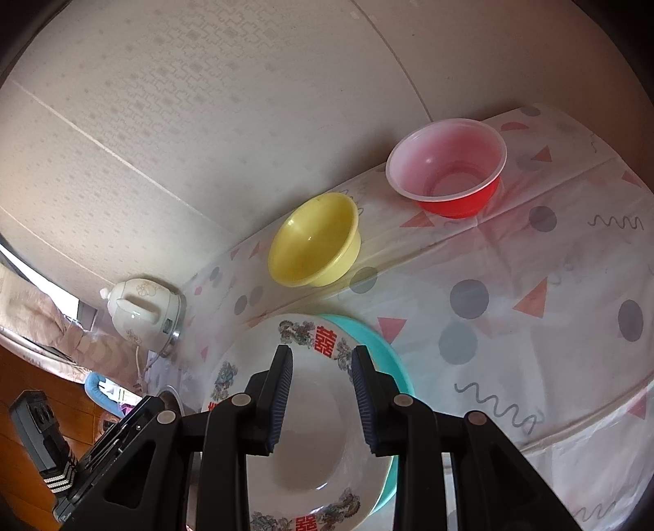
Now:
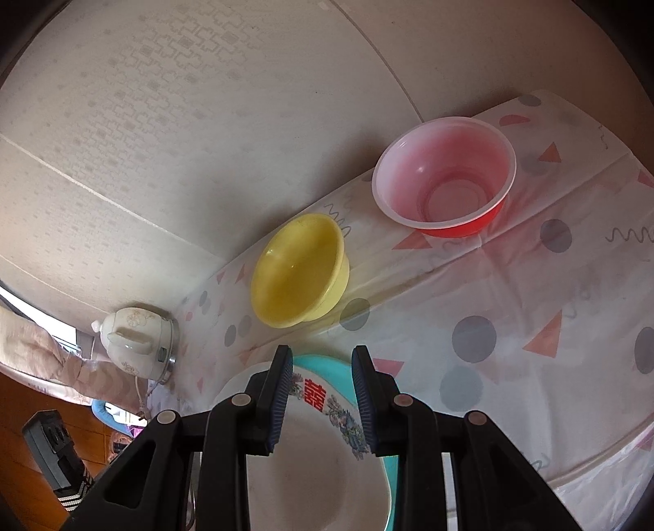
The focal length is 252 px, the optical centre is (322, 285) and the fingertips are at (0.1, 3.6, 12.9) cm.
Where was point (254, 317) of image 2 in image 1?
[268, 283]
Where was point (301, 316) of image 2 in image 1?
[315, 277]
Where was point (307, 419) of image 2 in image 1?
[315, 373]
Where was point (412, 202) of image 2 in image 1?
[420, 186]
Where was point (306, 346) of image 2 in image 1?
[318, 308]
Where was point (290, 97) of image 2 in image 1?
[318, 92]
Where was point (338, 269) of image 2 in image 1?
[350, 240]
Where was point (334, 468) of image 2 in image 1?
[337, 419]
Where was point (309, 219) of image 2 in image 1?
[327, 197]
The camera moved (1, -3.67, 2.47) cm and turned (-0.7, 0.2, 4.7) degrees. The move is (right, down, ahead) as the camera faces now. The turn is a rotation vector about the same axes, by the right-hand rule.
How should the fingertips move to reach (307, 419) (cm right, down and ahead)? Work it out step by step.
Match in image 1: (315, 373)
Lens distortion: too large to triangulate
Depth ≈ 17.4 cm
Right of the camera ≈ -1.1 cm
Down from the camera ≈ 10.3 cm
From the fingertips = (right, down, depth) - fingertips = (-1.1, 10.3, 17.4) - (0.1, 3.6, 12.9) = (-1.2, 6.7, 4.5) cm
Between the fingers? no
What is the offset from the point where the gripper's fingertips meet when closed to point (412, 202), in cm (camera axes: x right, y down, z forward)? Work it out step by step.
Match in image 1: (420, 186)
Lens distortion: too large to triangulate
Depth ≈ 20.7 cm
Right of the camera ≈ 8.0 cm
Down from the camera ≈ -7.4 cm
From the fingertips = (right, down, depth) - fingertips = (8.0, -7.4, 20.7) - (0.1, 3.6, 12.9) = (7.9, -11.0, 7.8) cm
Between the fingers? no
